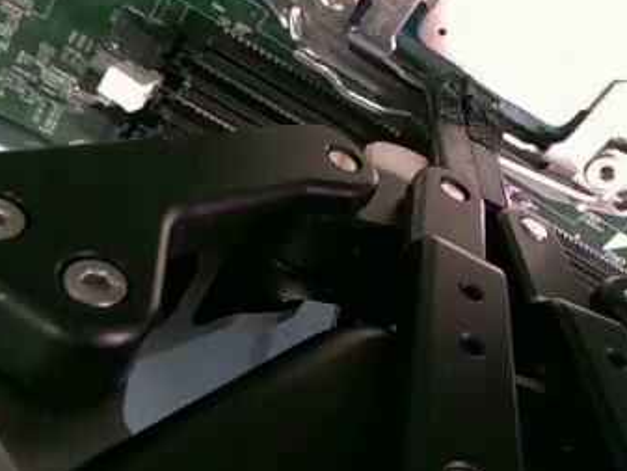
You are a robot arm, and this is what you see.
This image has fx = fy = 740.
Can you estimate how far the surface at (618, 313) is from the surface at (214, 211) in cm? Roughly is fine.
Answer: 6 cm.
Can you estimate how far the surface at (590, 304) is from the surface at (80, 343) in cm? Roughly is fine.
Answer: 8 cm.
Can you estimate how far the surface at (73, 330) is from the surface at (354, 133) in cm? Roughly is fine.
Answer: 10 cm.
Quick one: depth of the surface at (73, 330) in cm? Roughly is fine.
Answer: 7 cm.
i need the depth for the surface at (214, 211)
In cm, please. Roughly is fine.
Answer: 9 cm.
